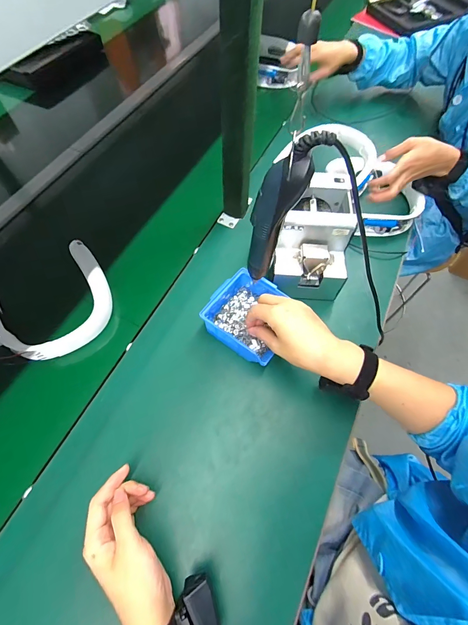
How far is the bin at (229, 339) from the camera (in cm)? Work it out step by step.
Endpoints: (203, 307), (272, 356)
Real span ≈ 14.6 cm
Span in pixels = √((272 − 203)² + (356 − 307)²) = 85 px
Focal length ≈ 310 px
Depth = focal length × real span / span in pixels = 310 × 14.6 / 85 = 53.2 cm
